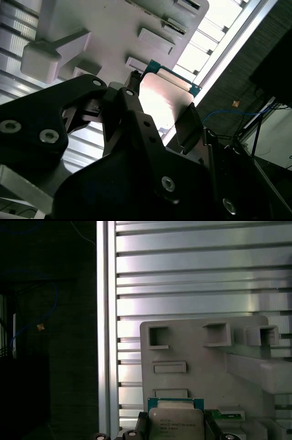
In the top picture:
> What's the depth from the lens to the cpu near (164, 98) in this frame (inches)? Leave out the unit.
5.9
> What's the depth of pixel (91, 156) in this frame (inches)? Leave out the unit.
16.9
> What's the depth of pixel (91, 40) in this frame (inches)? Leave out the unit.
11.0
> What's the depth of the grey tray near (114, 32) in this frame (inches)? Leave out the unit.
10.8
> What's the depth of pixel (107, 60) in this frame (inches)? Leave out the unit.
11.6
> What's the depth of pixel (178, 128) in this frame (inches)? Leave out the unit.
5.9
